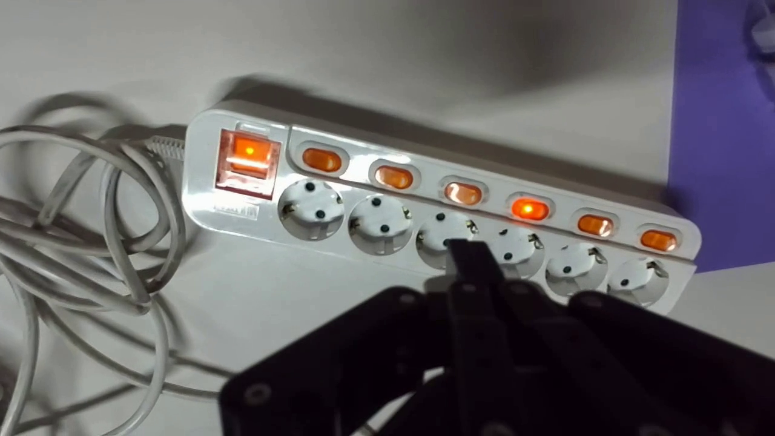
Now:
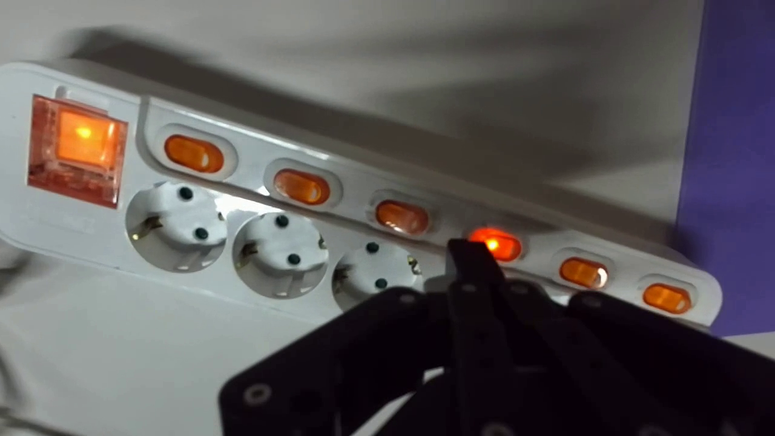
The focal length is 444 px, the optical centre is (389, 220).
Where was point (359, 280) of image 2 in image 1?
[431, 241]
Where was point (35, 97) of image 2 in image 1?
[223, 130]
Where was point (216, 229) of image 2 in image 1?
[331, 210]
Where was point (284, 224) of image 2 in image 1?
[378, 204]
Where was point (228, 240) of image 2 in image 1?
[345, 216]
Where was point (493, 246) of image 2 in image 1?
[528, 210]
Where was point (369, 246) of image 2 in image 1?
[438, 216]
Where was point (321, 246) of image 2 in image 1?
[406, 217]
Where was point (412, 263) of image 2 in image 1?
[469, 226]
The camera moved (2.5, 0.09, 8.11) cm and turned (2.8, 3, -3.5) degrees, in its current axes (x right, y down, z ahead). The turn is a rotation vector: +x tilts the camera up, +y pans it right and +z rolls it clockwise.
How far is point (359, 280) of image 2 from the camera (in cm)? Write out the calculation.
Match in image 1: (431, 241)
Lens distortion: small
Corrected for the turn = (431, 241) rotated by (-2.8, -3, 3.5) degrees = (406, 265)
Shift in x = 406 - 359 = 47 px
Pixels from centre = 406 - 389 = 17 px
Depth = (focal length * move right - pixels from centre * move ahead) / shift = (444 * 2.5 - 17 * 8.11) / 47 = (1110 - 137.87) / 47 = 972.13 / 47 = 20.7 cm
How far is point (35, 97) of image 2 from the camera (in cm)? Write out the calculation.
Match in image 1: (223, 130)
Lens distortion: small
Corrected for the turn = (223, 130) rotated by (-2.8, -3, 3.5) degrees = (203, 140)
Shift in x = 203 - 35 = 168 px
Pixels from centre = 203 - 389 = -186 px
Depth = (focal length * move right - pixels from centre * move ahead) / shift = (444 * 2.5 - (-186) * 8.11) / 168 = (1110 - (-1508.46)) / 168 = 2618.46 / 168 = 15.6 cm
